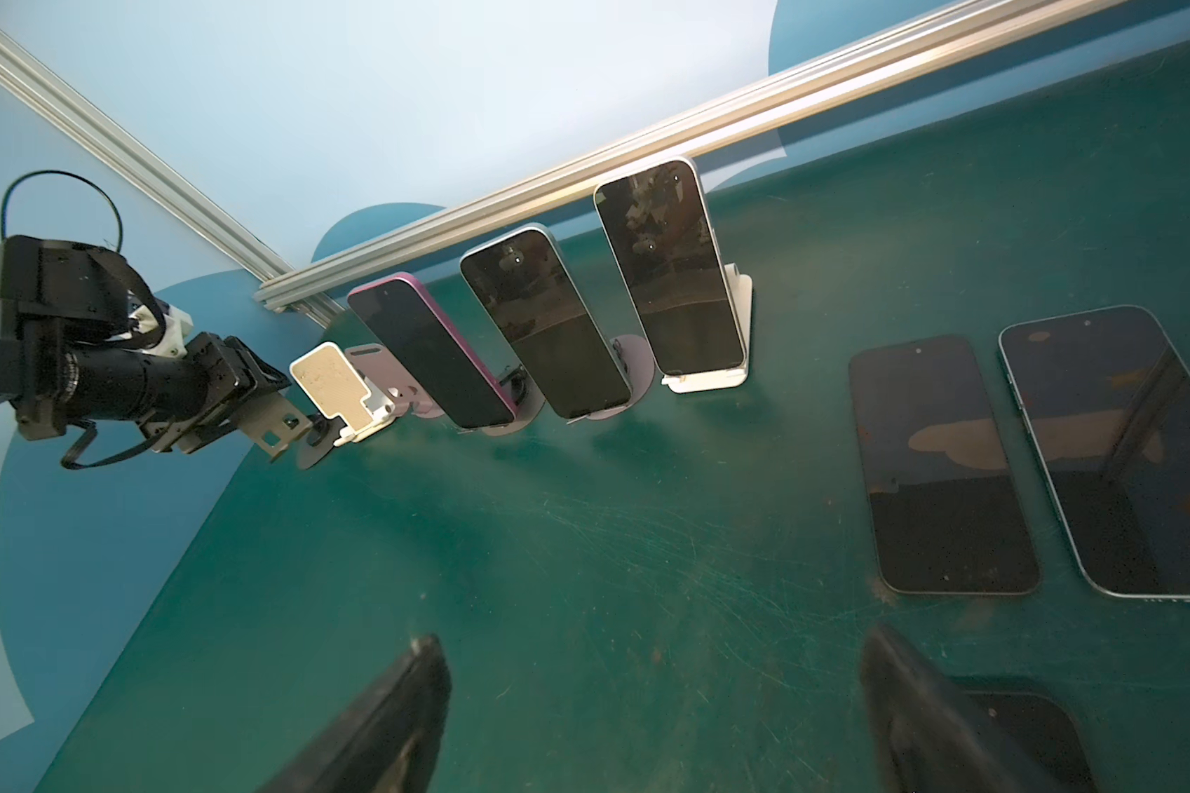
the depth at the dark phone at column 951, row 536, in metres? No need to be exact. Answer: Roughly 0.25m
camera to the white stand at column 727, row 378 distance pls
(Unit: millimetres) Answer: Roughly 359mm
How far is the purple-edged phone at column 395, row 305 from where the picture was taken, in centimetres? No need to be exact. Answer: Roughly 35cm
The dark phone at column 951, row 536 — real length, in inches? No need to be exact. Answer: Roughly 6in
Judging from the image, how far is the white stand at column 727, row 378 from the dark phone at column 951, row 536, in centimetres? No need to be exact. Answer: Roughly 17cm
